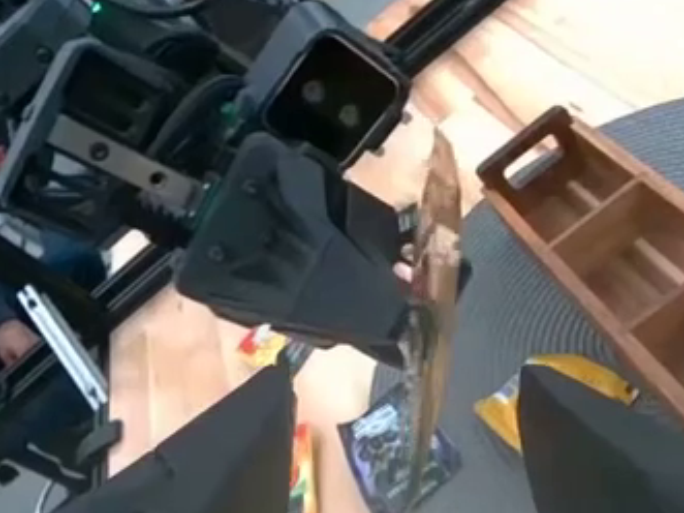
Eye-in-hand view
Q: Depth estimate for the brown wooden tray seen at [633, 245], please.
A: 40.4 cm.
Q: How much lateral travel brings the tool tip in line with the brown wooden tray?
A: 16.0 cm to the right.
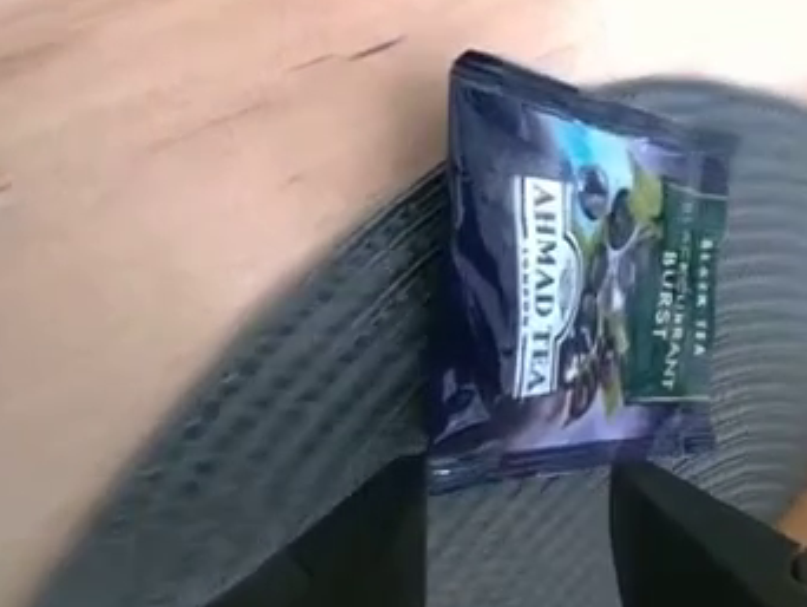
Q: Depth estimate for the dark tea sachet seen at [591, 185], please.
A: 11.8 cm.
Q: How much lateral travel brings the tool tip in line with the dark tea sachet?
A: 1.1 cm to the right.
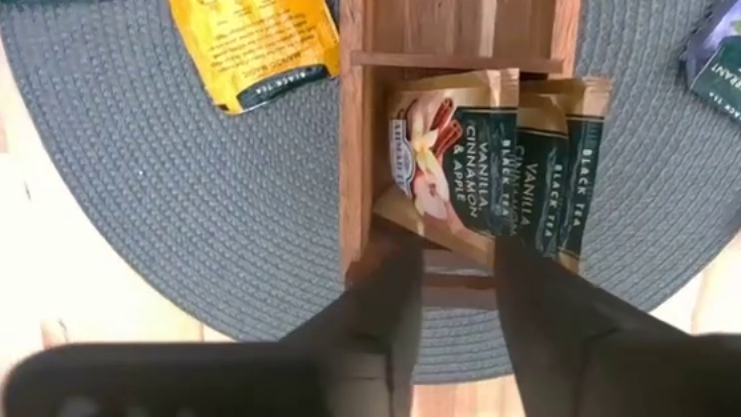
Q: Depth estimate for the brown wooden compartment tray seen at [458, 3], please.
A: 17.9 cm.
